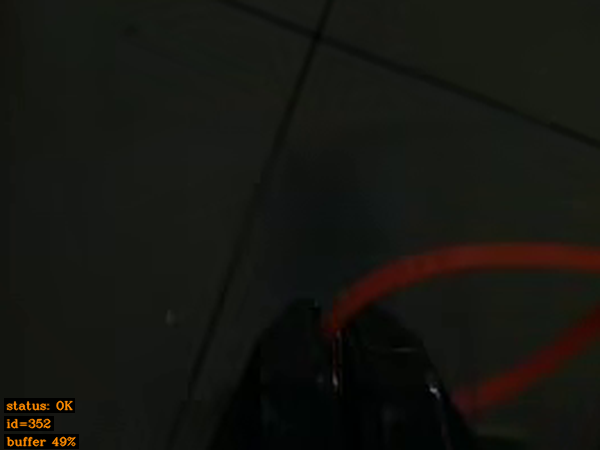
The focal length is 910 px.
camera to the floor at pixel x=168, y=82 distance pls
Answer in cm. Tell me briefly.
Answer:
Approximately 65.8cm.
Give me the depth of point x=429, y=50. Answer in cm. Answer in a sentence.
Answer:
Point x=429, y=50 sits about 68.6cm away.
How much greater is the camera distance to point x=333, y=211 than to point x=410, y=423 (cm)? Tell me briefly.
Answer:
Something like 58.7cm.
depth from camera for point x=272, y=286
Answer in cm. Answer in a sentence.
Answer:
The camera is 65.6cm from point x=272, y=286.
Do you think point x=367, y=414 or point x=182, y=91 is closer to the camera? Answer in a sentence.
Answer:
The nearer one is point x=367, y=414.
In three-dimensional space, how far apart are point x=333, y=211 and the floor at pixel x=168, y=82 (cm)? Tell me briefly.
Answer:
Estimated: 15.2cm.
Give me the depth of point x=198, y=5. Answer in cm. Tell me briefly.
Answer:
Approximately 66.5cm.
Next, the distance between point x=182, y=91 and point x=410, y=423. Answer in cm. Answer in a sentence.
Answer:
I get 59.8cm.
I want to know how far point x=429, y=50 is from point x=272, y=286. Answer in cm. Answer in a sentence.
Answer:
My estimate is 21.1cm.
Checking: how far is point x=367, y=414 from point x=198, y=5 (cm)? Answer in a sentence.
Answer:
The distance is about 61.5cm.
